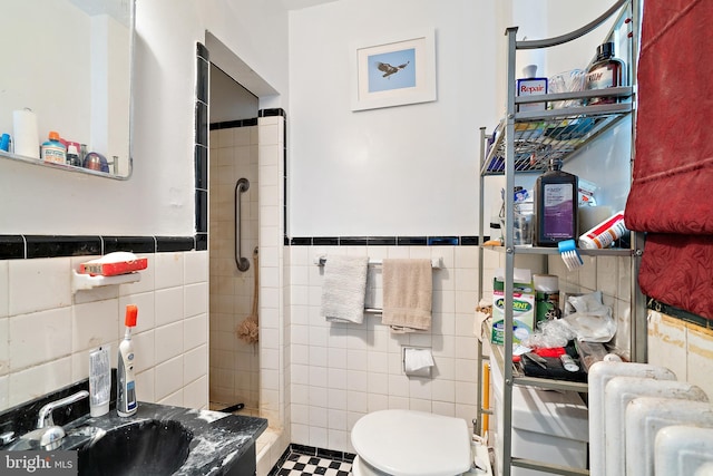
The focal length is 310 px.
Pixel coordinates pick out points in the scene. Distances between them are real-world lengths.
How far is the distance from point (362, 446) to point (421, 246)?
96cm

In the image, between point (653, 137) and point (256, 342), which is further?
point (256, 342)

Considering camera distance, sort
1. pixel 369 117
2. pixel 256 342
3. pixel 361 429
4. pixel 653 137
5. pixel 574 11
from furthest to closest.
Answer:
1. pixel 256 342
2. pixel 369 117
3. pixel 361 429
4. pixel 574 11
5. pixel 653 137

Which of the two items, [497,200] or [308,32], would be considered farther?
[308,32]

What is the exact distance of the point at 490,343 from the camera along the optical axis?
1042 millimetres

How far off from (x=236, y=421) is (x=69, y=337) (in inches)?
18.4

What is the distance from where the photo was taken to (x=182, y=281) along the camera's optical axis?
3.62ft

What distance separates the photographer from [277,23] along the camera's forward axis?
177 centimetres

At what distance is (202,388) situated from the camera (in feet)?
3.93

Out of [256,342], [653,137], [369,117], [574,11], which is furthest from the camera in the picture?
[256,342]

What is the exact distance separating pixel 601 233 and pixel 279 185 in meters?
1.51

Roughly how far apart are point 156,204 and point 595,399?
1.26m

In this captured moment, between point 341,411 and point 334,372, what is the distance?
220mm

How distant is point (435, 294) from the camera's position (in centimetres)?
167

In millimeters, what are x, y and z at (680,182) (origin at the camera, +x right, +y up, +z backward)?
(528, 91, -503)

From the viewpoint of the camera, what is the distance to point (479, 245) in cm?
148

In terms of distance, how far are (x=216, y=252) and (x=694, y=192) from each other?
7.62 ft

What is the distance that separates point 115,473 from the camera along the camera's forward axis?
0.73m

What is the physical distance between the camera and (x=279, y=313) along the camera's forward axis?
179cm

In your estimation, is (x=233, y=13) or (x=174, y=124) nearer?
(x=174, y=124)

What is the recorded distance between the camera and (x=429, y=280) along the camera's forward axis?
160 cm

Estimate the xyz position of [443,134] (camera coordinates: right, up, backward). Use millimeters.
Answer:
(471, 559, -1663)

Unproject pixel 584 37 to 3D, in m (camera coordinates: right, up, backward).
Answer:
(0.73, 0.65, -0.99)
